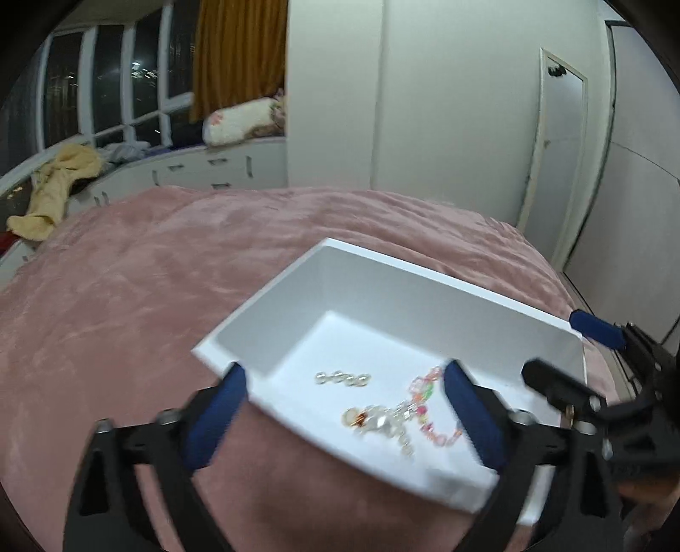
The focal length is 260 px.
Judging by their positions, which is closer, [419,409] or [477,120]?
[419,409]

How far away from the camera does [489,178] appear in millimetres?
1072

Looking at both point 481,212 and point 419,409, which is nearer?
point 419,409

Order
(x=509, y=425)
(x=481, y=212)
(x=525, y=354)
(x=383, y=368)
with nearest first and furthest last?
(x=509, y=425) < (x=525, y=354) < (x=383, y=368) < (x=481, y=212)

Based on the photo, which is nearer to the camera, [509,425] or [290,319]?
[509,425]

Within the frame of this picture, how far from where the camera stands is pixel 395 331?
0.29 metres

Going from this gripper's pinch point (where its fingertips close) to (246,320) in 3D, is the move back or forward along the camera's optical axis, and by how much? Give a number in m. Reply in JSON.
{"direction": "forward", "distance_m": 0.077}

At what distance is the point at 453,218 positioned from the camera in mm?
518

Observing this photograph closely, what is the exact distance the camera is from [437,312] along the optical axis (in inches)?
9.62

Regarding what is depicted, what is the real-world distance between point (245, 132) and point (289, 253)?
4.081 feet

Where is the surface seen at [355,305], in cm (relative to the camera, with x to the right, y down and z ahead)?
(1.5, 1.5, 30.4)

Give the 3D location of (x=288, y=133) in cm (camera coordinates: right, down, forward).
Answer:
(-23.2, -68.6, 95.8)

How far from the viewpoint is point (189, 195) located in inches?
24.38

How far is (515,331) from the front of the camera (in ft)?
0.67

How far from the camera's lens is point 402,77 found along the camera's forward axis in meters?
0.81

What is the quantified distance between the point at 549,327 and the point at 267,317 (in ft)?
0.85

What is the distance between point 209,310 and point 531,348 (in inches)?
15.12

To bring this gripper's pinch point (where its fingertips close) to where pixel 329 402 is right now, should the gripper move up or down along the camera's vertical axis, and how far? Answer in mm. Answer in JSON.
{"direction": "down", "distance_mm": 72}

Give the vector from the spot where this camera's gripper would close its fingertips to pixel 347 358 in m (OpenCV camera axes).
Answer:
(0.006, 0.038, 0.151)

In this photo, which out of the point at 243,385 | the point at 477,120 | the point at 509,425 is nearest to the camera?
the point at 509,425

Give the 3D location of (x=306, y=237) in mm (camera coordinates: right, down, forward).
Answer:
(-62, -96, 444)

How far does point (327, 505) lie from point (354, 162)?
3.753 feet

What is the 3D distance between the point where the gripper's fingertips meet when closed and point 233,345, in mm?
113

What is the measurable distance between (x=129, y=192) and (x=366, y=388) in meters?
2.21

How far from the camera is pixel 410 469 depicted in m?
0.11

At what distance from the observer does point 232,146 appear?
1.27 metres

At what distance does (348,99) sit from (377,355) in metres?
1.02
